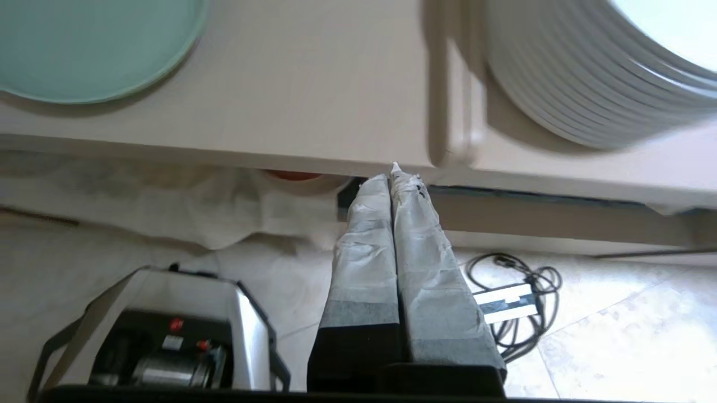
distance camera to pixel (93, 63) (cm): 28.0
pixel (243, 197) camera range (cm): 70.3
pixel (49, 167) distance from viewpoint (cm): 65.7
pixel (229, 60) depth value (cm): 29.6
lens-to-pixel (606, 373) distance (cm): 117.7
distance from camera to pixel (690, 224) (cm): 87.2
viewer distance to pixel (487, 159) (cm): 30.8
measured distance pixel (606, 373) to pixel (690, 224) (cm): 59.7
